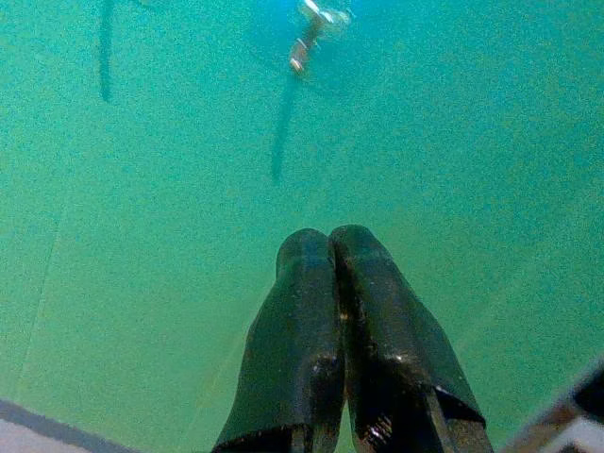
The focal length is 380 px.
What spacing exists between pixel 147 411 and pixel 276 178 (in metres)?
0.220

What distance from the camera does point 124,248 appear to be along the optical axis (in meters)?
0.238

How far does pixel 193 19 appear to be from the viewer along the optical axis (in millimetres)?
183

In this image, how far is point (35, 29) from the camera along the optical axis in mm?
190

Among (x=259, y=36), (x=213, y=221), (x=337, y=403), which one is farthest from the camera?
(x=213, y=221)

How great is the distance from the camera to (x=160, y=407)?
0.295 m

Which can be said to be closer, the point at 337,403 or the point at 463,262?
the point at 337,403

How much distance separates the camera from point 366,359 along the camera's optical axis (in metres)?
0.061

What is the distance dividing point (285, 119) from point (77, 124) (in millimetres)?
115

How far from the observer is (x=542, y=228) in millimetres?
218

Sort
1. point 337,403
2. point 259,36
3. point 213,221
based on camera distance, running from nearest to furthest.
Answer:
1. point 337,403
2. point 259,36
3. point 213,221

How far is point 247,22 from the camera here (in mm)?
181

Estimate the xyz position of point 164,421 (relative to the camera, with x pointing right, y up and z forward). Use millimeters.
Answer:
(-109, -158, 303)

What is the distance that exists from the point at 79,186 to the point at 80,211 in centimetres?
1.7

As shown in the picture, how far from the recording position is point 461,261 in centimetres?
22.9

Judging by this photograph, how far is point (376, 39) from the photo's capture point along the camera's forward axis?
0.183 metres

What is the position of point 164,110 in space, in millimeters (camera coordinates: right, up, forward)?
(-73, 59, 203)

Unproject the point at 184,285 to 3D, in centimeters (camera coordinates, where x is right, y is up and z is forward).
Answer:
(-7.6, -4.1, 24.6)

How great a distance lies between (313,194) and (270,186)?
0.025 meters

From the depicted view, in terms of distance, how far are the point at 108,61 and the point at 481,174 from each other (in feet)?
0.673

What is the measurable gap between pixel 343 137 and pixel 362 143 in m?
0.011

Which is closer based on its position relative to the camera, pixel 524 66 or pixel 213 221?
pixel 524 66

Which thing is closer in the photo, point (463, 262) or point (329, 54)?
point (329, 54)
